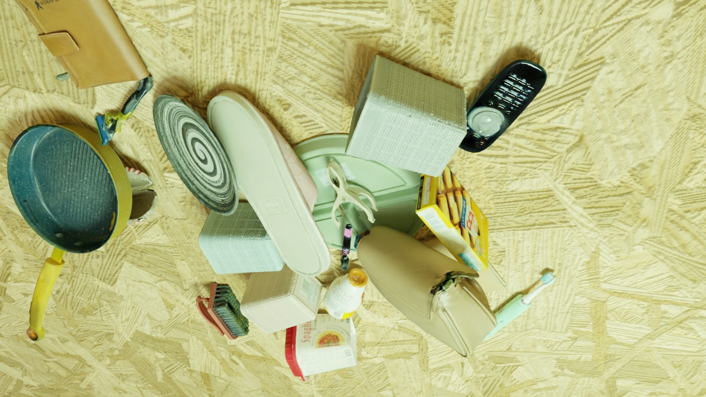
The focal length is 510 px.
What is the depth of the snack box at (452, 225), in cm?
66.8
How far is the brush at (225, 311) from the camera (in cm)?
101.7
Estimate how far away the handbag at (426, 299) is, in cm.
68.3
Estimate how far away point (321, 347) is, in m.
0.922
